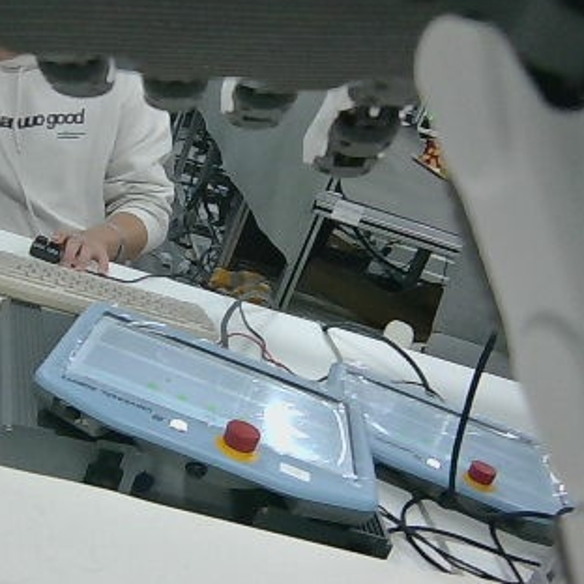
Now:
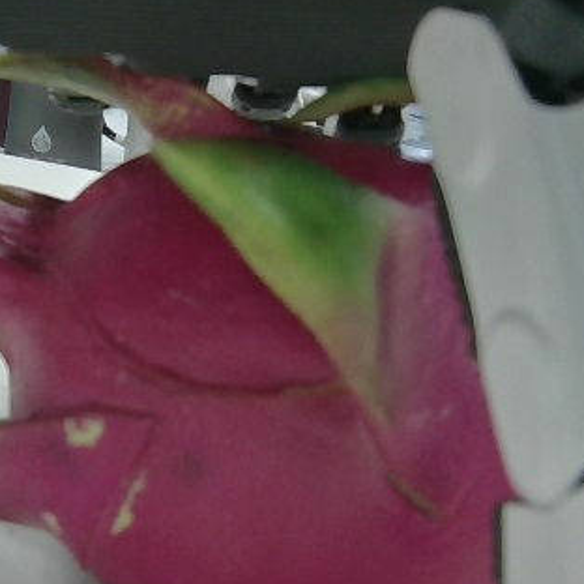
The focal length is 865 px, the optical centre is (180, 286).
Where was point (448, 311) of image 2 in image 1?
out of view
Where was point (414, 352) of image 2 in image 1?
out of view
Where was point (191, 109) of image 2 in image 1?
out of view
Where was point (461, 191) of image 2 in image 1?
on the gripper
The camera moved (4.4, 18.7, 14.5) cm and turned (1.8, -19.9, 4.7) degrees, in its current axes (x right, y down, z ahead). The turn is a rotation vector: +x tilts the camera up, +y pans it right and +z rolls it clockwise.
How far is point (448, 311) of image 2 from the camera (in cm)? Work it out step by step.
Same point in image 1: out of view, so can't triangulate
Depth ≈ 11.4 cm
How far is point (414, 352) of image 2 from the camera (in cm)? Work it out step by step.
Same point in image 1: out of view, so can't triangulate
Depth ≈ 11.5 cm
